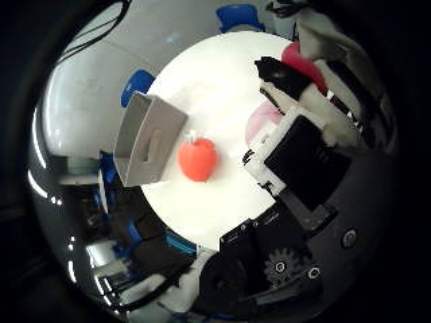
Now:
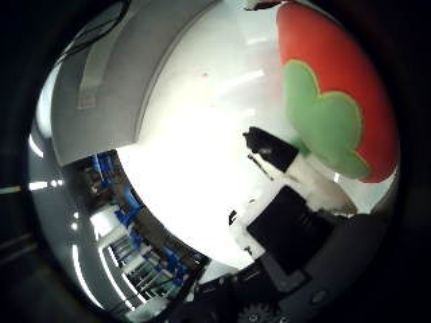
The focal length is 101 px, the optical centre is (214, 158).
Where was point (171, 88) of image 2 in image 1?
[174, 163]
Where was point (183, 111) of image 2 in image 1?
[179, 171]
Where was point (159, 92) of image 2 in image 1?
[170, 163]
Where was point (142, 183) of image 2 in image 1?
[158, 201]
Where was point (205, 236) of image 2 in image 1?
[189, 222]
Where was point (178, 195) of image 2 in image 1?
[177, 201]
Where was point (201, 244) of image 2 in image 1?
[188, 230]
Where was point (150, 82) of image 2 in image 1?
[166, 159]
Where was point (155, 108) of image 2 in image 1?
[169, 168]
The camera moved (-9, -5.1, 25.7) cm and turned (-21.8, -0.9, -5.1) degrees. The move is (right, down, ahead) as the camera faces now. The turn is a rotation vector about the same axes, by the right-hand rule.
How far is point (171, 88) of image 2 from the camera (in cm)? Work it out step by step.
Same point in image 1: (174, 163)
Lens distortion: too large to triangulate
Depth ≈ 10.4 cm
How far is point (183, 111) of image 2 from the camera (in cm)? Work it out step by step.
Same point in image 1: (179, 171)
Lens distortion: too large to triangulate
Depth ≈ 10.5 cm
